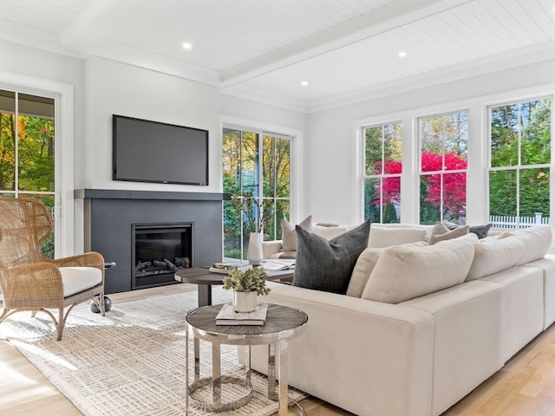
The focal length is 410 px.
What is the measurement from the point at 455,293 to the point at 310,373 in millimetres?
804

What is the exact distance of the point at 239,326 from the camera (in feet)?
5.40

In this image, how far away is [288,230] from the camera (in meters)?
5.14

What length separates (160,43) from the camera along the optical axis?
15.0ft

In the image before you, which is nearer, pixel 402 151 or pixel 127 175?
pixel 127 175

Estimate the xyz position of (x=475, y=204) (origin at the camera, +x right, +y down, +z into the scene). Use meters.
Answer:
(2.50, -0.05, 5.19)

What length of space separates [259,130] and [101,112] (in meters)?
2.60

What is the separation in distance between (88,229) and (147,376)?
8.60ft

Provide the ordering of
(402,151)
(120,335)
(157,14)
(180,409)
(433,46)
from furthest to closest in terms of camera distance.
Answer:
(402,151), (433,46), (157,14), (120,335), (180,409)

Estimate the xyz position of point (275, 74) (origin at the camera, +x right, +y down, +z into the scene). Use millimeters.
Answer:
(-30, -1822, 5621)

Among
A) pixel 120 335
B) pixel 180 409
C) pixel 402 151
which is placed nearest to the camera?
pixel 180 409

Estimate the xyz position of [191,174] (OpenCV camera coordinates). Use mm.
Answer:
(-1119, -433, 5328)

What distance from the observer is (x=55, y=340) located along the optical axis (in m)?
2.94

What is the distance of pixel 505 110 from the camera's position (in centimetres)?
500

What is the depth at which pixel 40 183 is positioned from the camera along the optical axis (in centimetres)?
440

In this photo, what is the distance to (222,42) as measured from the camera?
454 cm

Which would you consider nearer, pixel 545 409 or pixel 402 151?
pixel 545 409

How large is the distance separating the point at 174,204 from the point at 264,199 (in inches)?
72.1

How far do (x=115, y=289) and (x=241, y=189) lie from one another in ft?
7.95

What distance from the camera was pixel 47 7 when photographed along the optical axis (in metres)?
3.72

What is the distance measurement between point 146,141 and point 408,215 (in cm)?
367

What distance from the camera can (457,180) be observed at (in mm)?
5426
